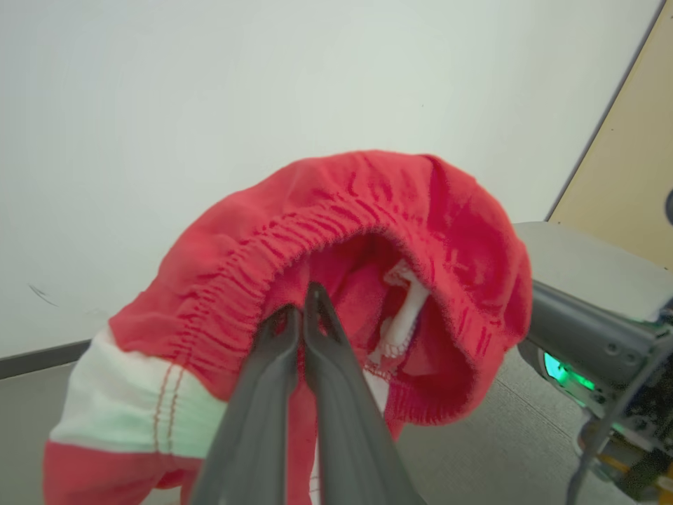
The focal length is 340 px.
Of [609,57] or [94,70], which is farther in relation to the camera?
[609,57]

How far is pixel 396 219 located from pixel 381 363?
0.192ft

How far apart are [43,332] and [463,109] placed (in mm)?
1166

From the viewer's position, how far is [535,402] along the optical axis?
398mm

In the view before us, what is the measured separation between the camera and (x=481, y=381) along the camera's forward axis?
0.114m

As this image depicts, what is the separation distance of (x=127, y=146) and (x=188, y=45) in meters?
0.191

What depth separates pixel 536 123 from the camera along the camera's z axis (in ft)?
4.382

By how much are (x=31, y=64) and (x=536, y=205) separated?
1889 mm

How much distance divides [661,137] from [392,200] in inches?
79.84

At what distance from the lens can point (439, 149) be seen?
1.051 m

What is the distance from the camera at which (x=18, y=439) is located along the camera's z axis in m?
0.483

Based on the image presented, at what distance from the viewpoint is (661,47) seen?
144.4cm

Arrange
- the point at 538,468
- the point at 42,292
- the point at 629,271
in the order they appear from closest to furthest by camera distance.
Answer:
the point at 538,468
the point at 42,292
the point at 629,271

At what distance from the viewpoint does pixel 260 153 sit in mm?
703

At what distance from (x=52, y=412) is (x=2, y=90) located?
52.4 cm

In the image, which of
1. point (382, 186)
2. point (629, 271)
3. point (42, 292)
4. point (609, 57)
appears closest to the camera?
point (382, 186)

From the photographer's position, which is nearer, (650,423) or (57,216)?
(650,423)

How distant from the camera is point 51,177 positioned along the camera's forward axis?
494 mm

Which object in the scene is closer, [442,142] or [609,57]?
[442,142]

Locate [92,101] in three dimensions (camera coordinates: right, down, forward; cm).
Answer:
(-36.9, -23.0, 48.8)

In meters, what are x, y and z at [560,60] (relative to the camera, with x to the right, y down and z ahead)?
(0.766, -0.658, 1.232)

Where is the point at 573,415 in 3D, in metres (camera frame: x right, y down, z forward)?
(0.263, 0.181, 0.384)

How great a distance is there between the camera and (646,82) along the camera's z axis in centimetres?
151.3
